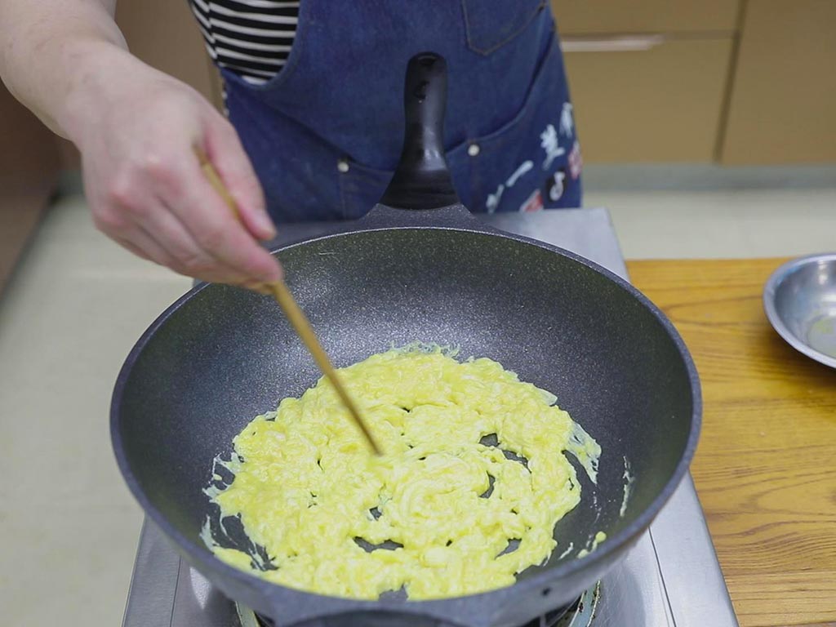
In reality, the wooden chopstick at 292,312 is 0.8 cm wide.
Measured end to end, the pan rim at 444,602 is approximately 28.2 cm.
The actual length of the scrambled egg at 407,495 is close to 24.2 cm.
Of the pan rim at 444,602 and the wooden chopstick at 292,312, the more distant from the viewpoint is the wooden chopstick.
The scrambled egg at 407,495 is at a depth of 77.6 cm.
